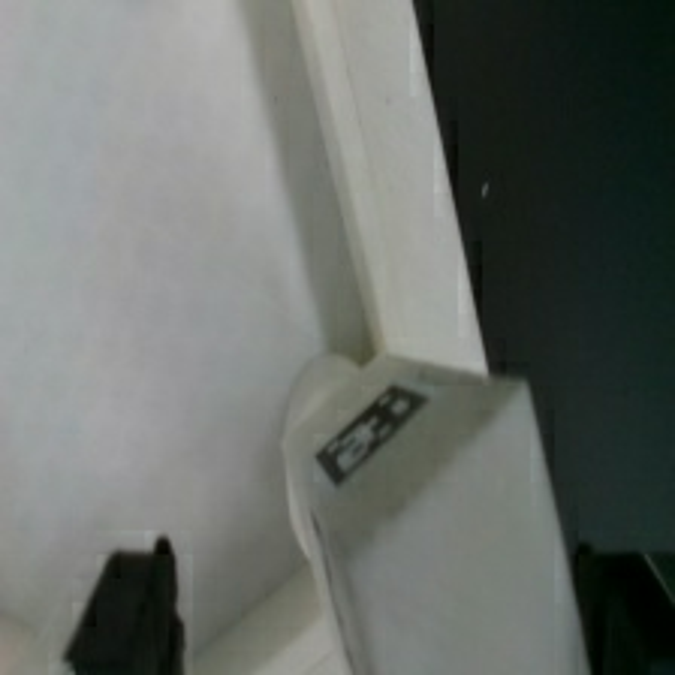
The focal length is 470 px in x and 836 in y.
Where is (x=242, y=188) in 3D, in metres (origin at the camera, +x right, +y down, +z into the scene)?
(-0.032, -0.026, 0.151)

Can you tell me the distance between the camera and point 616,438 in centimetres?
18.1

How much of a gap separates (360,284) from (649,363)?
0.115m

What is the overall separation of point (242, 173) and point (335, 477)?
80mm

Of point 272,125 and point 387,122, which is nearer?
point 387,122

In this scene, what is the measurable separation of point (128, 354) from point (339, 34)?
3.35 inches

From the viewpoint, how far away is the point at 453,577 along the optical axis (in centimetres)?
6.8

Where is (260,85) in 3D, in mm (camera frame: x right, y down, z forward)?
(-26, -44, 150)

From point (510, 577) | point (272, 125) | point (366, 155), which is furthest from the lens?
point (272, 125)

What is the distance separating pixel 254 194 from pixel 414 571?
103 millimetres

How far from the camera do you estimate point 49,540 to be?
0.492ft

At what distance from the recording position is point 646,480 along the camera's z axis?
185 millimetres

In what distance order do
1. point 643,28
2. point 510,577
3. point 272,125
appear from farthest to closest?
1. point 643,28
2. point 272,125
3. point 510,577

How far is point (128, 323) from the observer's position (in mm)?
149

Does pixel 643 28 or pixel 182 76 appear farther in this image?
pixel 643 28

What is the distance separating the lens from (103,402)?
0.149 m

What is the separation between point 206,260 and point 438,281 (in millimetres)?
72

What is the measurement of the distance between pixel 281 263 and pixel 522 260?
8.5cm

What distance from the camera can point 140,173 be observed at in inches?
5.76

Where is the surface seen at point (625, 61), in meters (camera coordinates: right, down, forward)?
(0.101, -0.055, 0.171)

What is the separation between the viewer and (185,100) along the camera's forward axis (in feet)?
0.482

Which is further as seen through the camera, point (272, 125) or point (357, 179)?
point (272, 125)

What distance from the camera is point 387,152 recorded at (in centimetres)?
13.0
